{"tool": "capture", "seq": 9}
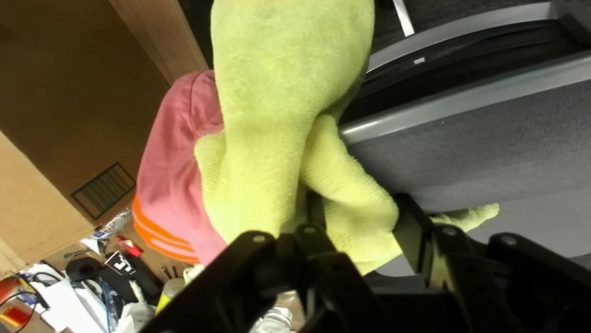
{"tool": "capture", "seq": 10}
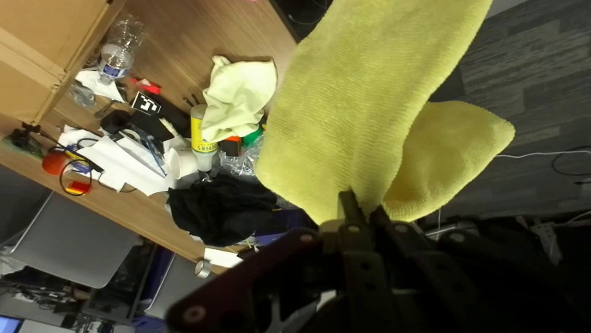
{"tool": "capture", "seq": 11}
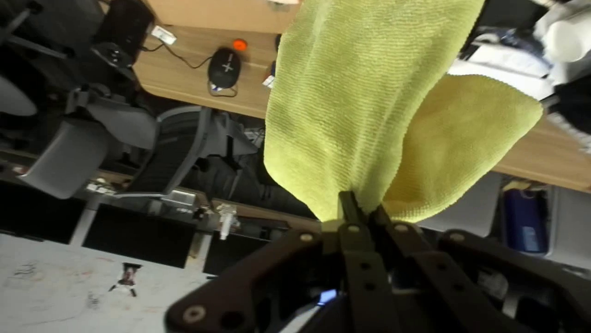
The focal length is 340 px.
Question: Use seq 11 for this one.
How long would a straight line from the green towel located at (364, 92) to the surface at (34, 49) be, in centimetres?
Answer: 338.6 cm

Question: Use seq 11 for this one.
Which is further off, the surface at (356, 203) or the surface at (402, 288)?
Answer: the surface at (356, 203)

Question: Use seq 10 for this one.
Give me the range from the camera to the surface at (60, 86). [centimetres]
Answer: 52.8 cm

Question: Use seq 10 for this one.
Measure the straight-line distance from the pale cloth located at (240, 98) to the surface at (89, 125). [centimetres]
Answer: 53.1 cm

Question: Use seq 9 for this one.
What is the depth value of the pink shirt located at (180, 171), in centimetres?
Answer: 21.8 cm

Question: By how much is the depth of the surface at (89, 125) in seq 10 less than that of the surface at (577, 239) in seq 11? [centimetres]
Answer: 44.6 cm

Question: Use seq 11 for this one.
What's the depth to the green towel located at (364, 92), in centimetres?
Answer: 15.8 cm

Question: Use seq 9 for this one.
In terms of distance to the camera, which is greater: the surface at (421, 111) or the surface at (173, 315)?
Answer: the surface at (421, 111)

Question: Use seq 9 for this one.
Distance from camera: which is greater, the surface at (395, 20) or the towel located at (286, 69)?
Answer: the surface at (395, 20)

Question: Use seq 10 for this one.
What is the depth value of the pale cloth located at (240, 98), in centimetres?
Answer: 81.4 cm

